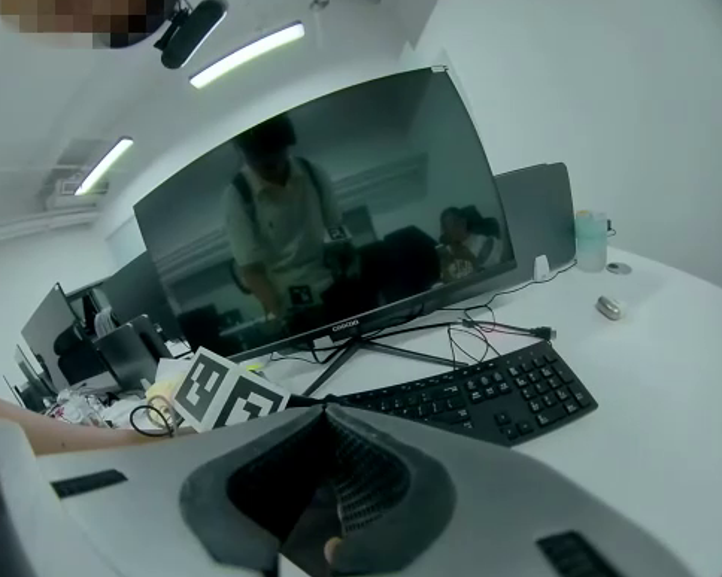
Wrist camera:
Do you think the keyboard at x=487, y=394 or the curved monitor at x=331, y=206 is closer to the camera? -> The keyboard
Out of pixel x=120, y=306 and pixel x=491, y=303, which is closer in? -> Pixel x=491, y=303
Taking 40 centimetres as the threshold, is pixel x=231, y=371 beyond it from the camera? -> No
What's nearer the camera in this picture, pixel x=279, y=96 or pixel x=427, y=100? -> Pixel x=427, y=100
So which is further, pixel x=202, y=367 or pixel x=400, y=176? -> Pixel x=400, y=176
